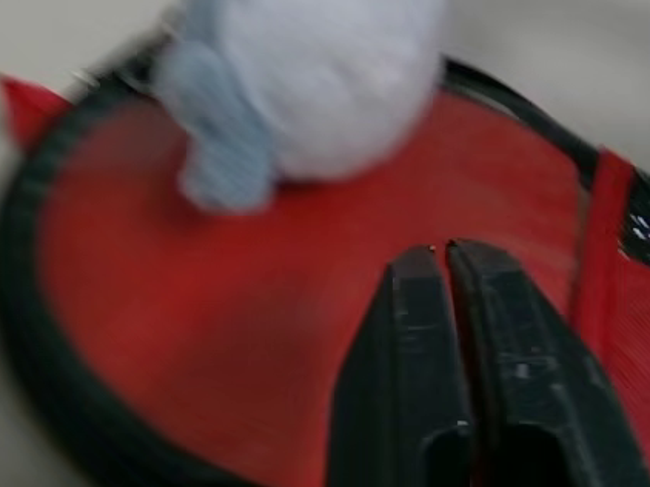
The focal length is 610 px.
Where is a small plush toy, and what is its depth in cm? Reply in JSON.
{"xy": [299, 68], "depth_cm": 13.7}
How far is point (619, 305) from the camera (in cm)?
16.5
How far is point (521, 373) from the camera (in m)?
0.065
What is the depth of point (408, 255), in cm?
9.1
